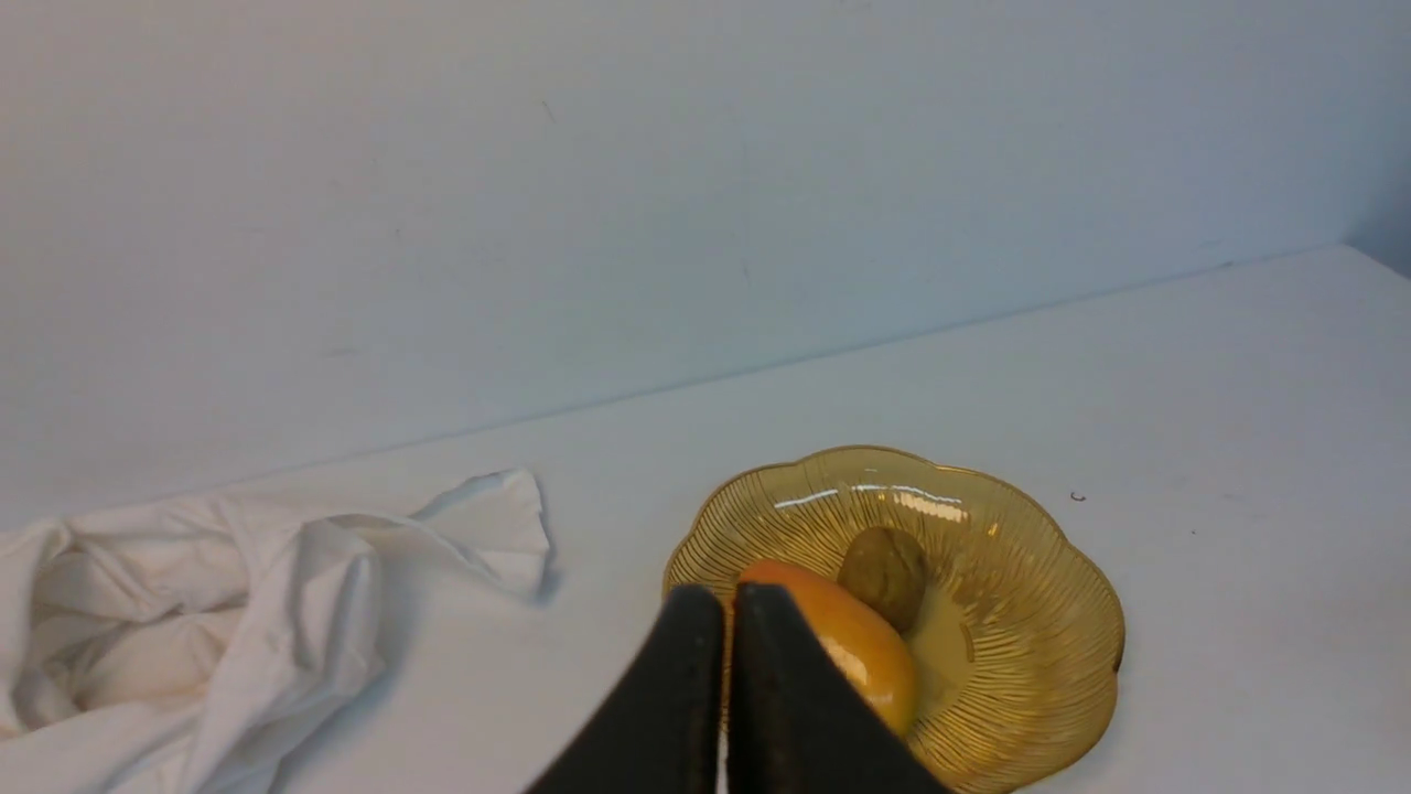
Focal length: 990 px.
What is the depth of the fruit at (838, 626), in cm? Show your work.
True size ≈ 10.7 cm
Edge pixels: (771, 560), (916, 702)
Size in the image = √((916 - 771)² + (702 - 560)²) = 203 px
Depth = focal length · true size / size in the image = 990 · 10.7 / 203 = 52.2 cm
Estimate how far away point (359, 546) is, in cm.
52.7
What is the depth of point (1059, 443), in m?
0.74
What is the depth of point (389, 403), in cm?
67.8
